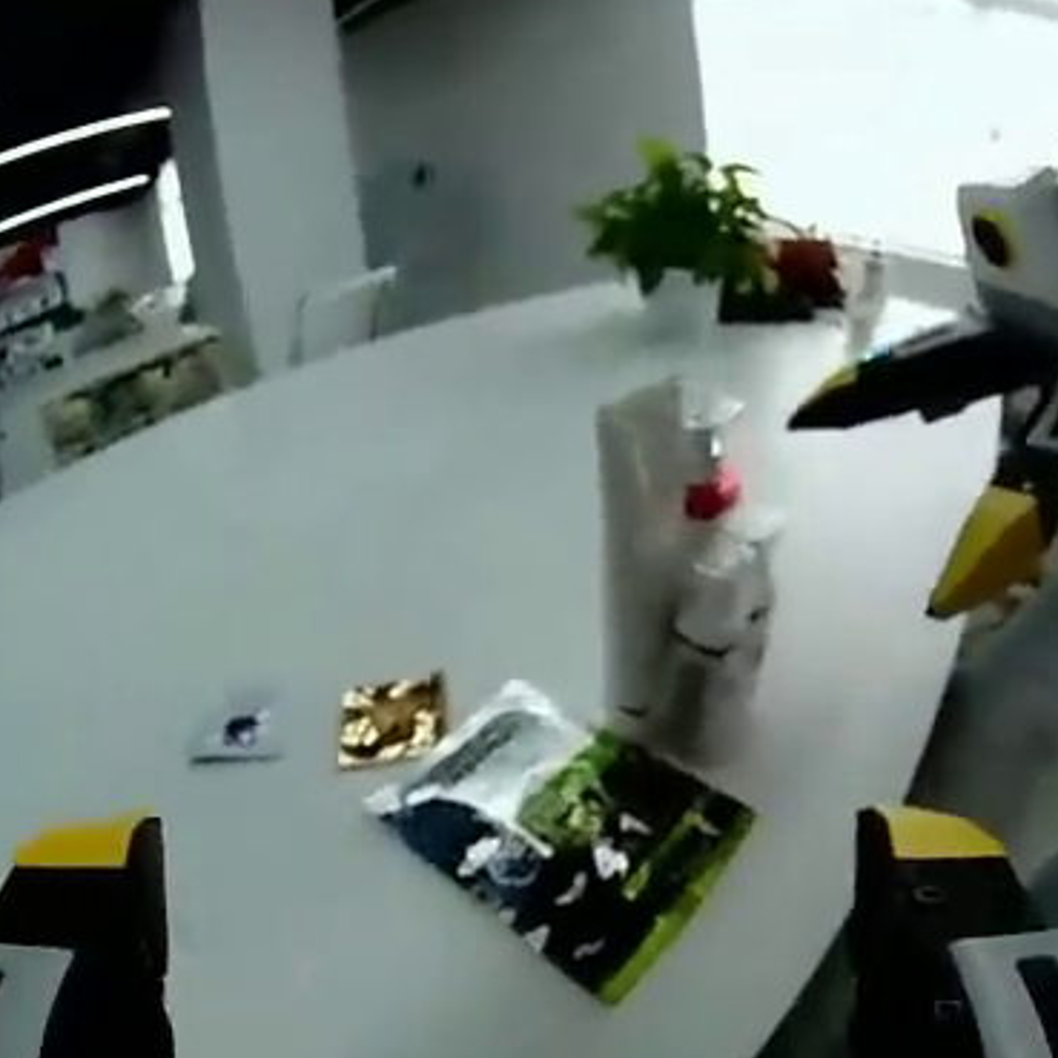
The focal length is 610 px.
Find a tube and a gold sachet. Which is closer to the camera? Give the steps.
Tube: pixel (643, 531), depth ≈ 22.7 cm
Gold sachet: pixel (391, 715), depth ≈ 34.0 cm
Compare the depths: 22.7 < 34.0
Closer to the camera: tube
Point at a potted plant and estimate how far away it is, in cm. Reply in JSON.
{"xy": [683, 230], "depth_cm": 90.0}
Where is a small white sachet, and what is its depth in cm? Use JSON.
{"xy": [236, 729], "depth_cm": 33.9}
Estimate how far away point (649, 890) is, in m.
0.229
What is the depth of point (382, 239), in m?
2.985
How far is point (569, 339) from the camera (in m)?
1.043
